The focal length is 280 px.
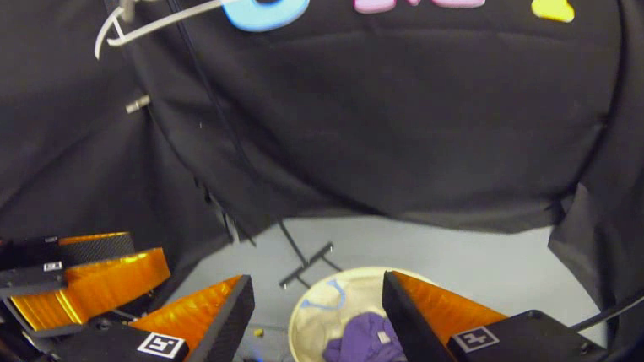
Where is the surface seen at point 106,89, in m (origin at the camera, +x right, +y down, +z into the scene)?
(-0.781, -0.356, 0.694)

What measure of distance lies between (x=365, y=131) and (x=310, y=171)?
0.925 ft

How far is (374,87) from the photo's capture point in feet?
2.195

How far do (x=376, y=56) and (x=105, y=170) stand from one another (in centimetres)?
103.5

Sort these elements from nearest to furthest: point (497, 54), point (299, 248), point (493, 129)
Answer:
point (497, 54) < point (493, 129) < point (299, 248)

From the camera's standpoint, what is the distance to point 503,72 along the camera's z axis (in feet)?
1.724

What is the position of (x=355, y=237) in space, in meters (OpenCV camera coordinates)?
(0.140, 0.266, 1.088)

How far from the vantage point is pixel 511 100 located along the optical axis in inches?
22.67

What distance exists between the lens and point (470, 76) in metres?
0.567

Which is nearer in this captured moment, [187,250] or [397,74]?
[397,74]

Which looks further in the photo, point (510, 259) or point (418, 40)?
point (510, 259)

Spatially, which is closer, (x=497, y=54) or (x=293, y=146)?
(x=497, y=54)

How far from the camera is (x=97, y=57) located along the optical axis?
0.615m

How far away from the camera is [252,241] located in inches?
50.85

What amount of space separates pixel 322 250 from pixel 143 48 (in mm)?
1139

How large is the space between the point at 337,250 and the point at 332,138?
528 millimetres

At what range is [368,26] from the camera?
547 mm

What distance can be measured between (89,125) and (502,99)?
1.349m

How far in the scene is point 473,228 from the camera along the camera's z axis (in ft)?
3.005

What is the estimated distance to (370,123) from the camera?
2.482ft

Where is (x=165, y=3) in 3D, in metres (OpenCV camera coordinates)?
(-0.496, -0.628, 0.570)

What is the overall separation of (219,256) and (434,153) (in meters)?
1.128

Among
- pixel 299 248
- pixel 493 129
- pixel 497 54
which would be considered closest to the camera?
pixel 497 54
